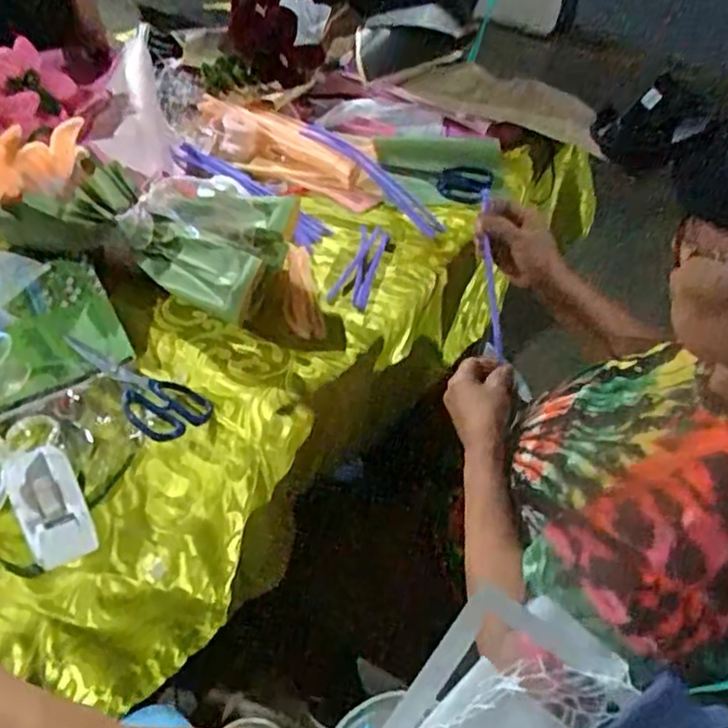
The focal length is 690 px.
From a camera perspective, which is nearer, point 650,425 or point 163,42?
point 650,425

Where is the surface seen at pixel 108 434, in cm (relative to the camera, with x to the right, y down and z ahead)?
(-24.5, 6.7, 65.5)

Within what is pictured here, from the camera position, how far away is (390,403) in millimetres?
881

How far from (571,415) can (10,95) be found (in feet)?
2.62

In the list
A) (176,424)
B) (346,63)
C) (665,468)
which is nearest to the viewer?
(665,468)

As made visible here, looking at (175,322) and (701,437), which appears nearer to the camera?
(701,437)

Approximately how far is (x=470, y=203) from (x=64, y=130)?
0.53m

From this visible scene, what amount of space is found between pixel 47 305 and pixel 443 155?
59.5cm

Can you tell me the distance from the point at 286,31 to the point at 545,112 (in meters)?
0.43

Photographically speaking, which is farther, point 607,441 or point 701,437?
point 607,441

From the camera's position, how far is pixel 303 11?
3.531 ft

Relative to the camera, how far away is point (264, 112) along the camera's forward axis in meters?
1.02

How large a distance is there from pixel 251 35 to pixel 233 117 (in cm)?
18.2

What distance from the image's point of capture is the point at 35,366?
691 mm

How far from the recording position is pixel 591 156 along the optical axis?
112.0 centimetres

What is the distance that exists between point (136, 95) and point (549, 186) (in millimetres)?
666

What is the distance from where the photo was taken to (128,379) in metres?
0.69

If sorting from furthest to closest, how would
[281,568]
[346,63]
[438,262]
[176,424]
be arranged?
[346,63] > [438,262] > [281,568] > [176,424]

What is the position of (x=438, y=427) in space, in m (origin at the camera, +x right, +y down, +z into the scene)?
(0.095, 0.081, 0.880)

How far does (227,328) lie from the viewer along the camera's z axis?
76.2cm

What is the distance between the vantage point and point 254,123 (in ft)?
3.28

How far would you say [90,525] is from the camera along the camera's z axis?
57.9 cm

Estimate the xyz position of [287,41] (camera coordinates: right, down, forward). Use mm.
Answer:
(-116, -491, 1041)
